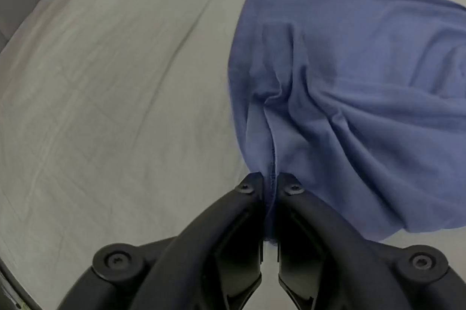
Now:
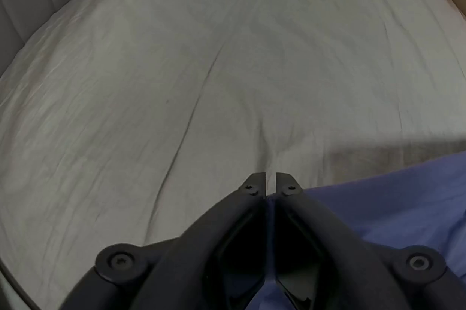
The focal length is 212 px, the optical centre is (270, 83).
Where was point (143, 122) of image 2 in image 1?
[164, 11]
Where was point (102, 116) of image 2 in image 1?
[125, 14]
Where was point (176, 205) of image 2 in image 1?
[189, 66]
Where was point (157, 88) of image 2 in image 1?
out of view
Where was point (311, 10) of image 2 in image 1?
out of view
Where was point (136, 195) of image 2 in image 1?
[149, 64]
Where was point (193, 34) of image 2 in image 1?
out of view
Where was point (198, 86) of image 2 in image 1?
out of view
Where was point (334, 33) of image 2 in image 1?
out of view
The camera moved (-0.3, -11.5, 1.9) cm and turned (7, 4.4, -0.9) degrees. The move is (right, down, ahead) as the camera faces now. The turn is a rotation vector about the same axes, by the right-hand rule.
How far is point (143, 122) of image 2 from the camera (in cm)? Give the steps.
Same point in image 1: (164, 11)
Lens distortion: too large to triangulate
Depth by eye ≈ 22.5 cm
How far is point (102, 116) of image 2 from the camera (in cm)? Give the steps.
Same point in image 1: (125, 14)
Lens distortion: too large to triangulate
Depth by eye ≈ 22.0 cm
